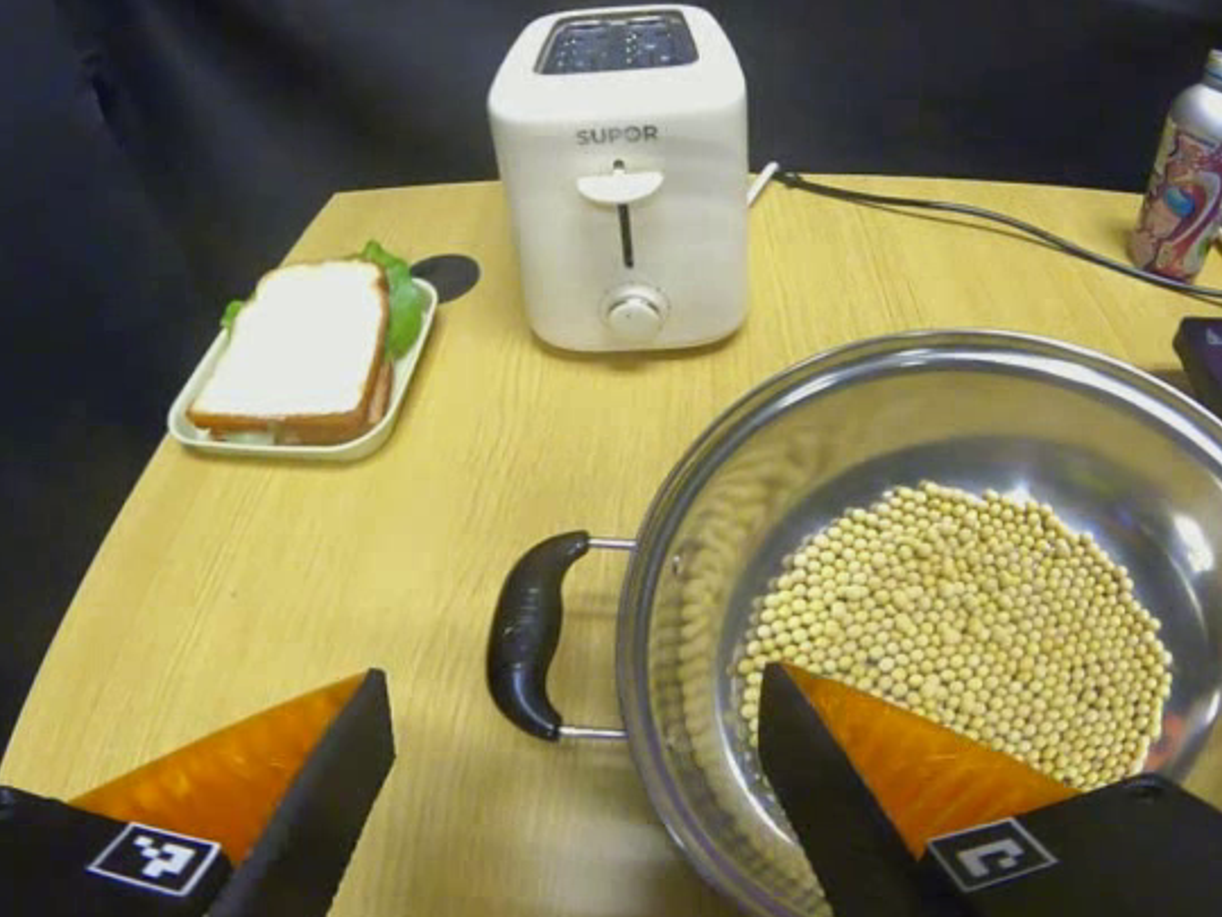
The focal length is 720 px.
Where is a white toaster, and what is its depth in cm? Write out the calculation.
Position in the image: (618, 84)
Edges: (503, 183), (748, 173)
Span in pixels = sqrt((748 - 503)^2 + (183 - 173)^2) = 245 px
Real span: about 10.3 cm
Depth = focal length * real span / span in pixels = 720 * 10.3 / 245 = 30.3 cm
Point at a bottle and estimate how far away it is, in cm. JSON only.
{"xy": [1171, 227], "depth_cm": 34.0}
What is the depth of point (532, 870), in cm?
17.1
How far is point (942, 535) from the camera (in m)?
0.247
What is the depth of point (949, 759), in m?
0.095
